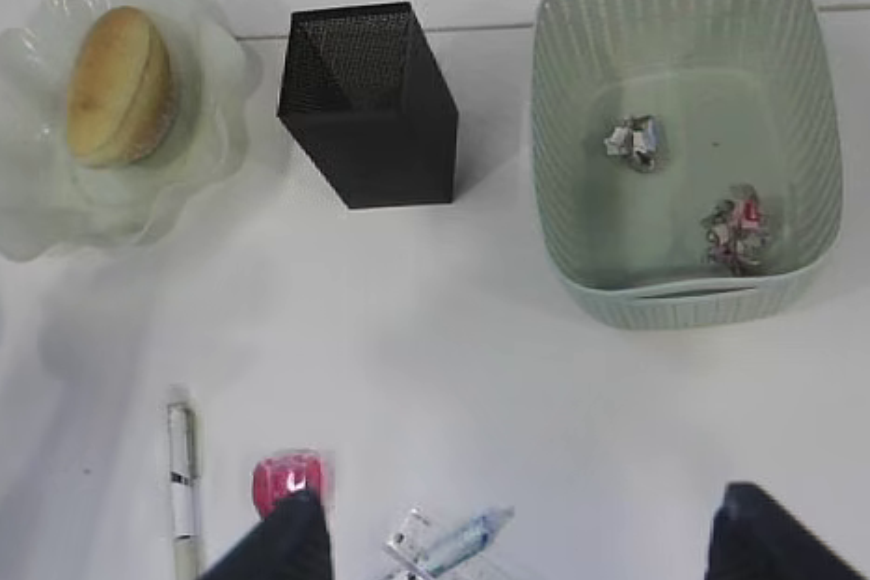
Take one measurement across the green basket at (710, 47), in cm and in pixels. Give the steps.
Physical span: about 16.0 cm
Edge pixels: (533, 143), (836, 117)
Span in the image = sqrt((836 - 533)^2 + (143 - 117)^2) = 304 px
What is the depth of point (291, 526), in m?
0.103
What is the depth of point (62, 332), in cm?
60.9
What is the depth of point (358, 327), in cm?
56.8
